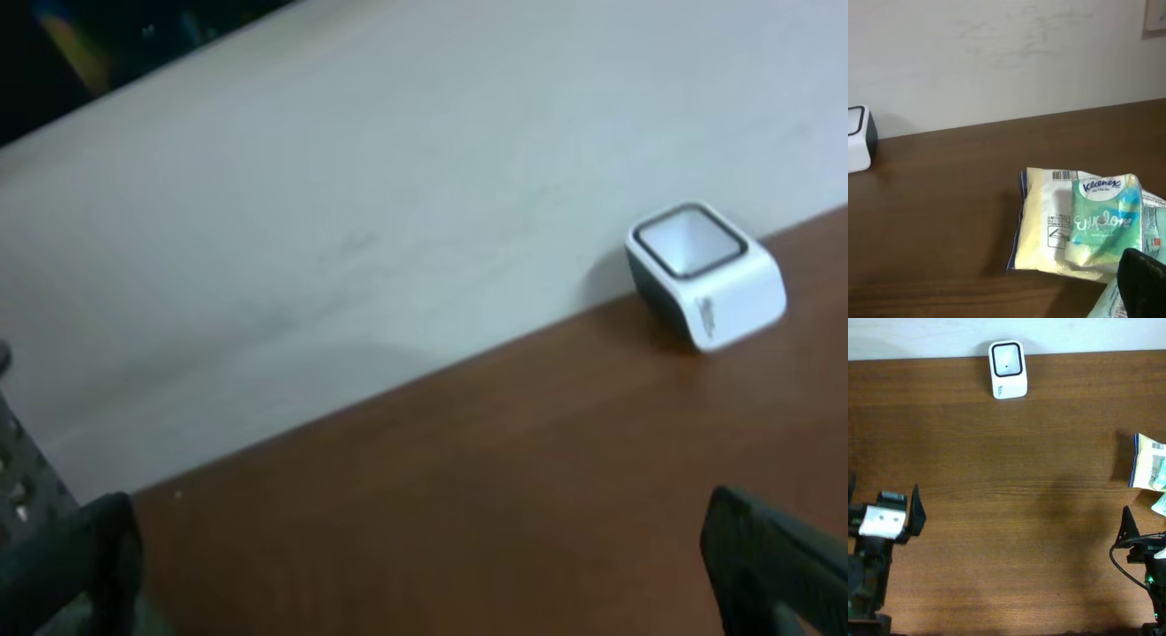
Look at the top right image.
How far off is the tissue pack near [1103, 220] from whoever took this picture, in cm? Looks like 23 cm.
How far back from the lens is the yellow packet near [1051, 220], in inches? Approximately 10 in.
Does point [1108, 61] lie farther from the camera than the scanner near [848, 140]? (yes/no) yes
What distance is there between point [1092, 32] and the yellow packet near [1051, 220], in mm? Best guess: 433 mm.
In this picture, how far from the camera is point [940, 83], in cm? It's 57 cm away.
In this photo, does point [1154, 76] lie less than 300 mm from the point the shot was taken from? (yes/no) no
